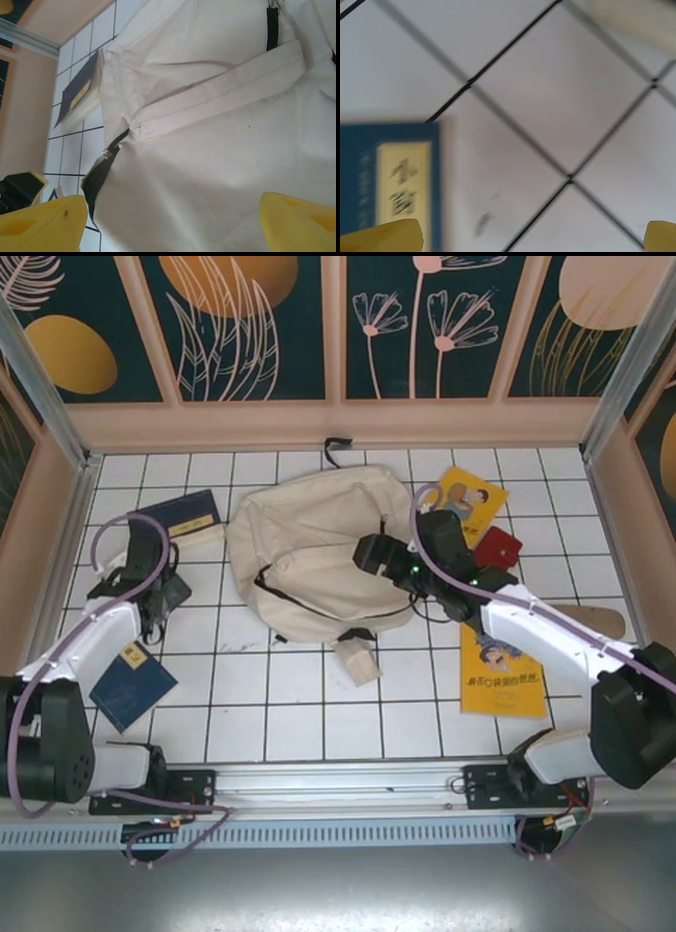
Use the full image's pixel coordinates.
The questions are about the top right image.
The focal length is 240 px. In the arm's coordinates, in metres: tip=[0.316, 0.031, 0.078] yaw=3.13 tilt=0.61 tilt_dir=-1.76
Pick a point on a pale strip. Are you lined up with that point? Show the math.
Pale strip: pixel (651, 30)
Spot straight below the gripper: (520, 208)
Offset right in the image ≈ 0.097 m
Offset up in the image ≈ 0.131 m
Image right, in the arm's axes = (cos(yaw), sin(yaw)) = (cos(3.13), sin(3.13)) = (-1.000, 0.012)
Image up, in the arm's axes = (-sin(yaw), cos(yaw)) = (-0.012, -1.000)
Move = offset right · image right + offset up · image up = 0.097 · (-1.000, 0.012) + 0.131 · (-0.012, -1.000) = (-0.099, -0.130) m
Target = tip + move = (0.316, 0.031) + (-0.099, -0.130) = (0.217, -0.099) m
Length of the move = √((-0.099)² + (-0.130)²) = 0.163 m
Lined up (within 0.02 m)? 0.163 ≥ 0.02, so no
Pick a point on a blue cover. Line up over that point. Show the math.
Blue cover: pixel (358, 174)
Spot straight below the gripper: (520, 208)
Offset right in the image ≈ -0.107 m
Offset up in the image ≈ 0.024 m
Image right, in the arm's axes = (cos(yaw), sin(yaw)) = (cos(3.13), sin(3.13)) = (-1.000, 0.012)
Image up, in the arm's axes = (-sin(yaw), cos(yaw)) = (-0.012, -1.000)
Move = offset right · image right + offset up · image up = -0.107 · (-1.000, 0.012) + 0.024 · (-0.012, -1.000) = (0.107, -0.025) m
Target = tip + move = (0.316, 0.031) + (0.107, -0.025) = (0.423, 0.006) m
Length of the move = √(0.107² + (-0.025)²) = 0.110 m
Lined up before moving (within 0.02 m)? 0.110 ≥ 0.02, so no
